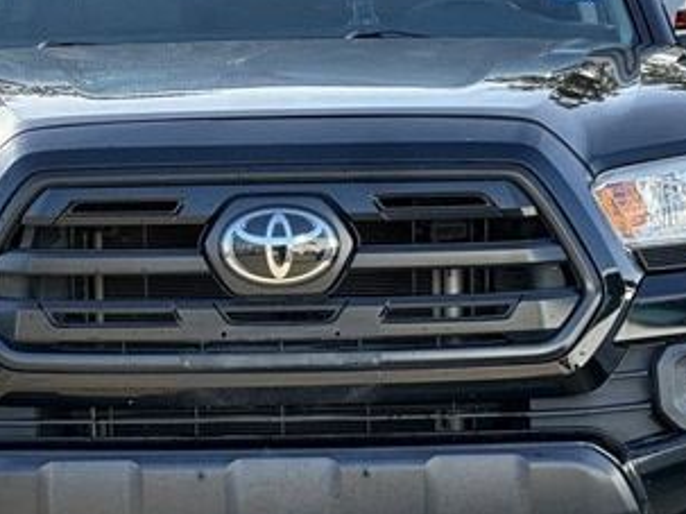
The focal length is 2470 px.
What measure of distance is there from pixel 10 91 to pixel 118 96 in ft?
0.92

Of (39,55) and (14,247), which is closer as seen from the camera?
(14,247)

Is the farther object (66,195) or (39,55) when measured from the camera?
(39,55)

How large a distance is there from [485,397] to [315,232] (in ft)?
1.26

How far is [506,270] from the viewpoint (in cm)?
404

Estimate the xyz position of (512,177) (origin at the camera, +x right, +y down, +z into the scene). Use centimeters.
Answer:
(28, -13, 403)

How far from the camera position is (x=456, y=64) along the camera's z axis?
4741 mm

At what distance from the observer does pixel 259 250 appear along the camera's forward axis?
397 cm

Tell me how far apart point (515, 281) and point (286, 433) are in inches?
17.7

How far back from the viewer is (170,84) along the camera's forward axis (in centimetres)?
449

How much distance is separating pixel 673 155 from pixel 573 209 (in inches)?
11.4

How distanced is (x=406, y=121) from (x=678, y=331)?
566 mm

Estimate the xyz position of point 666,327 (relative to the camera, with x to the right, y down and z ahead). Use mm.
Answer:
(526, 114, 4033)

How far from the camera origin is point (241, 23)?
541 cm

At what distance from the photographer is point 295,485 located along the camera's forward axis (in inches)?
153

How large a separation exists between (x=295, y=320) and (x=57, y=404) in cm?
41

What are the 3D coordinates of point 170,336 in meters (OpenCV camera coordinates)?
(-0.28, 0.13, 3.97)

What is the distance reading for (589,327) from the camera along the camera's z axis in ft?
13.1

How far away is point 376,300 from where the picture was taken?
4.00 meters

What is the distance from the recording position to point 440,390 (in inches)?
157
